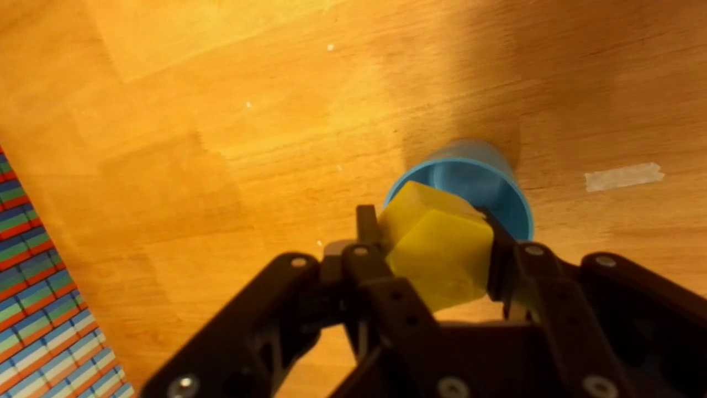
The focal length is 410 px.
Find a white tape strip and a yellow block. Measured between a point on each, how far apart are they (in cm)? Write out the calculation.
White tape strip: pixel (644, 173), depth ~ 24.5 cm
Yellow block: pixel (438, 234), depth ~ 13.7 cm
Offset in the image plane ~ 14.9 cm
Depth offset = 24.5 - 13.7 = 10.8 cm
Distance = sqrt(offset in the image plane**2 + depth offset**2) = sqrt(14.9**2 + 10.8**2) = 18.4 cm
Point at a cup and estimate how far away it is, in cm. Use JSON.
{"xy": [489, 191], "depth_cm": 26.6}
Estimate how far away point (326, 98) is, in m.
0.30
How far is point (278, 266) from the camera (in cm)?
11.5
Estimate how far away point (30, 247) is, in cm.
51.1
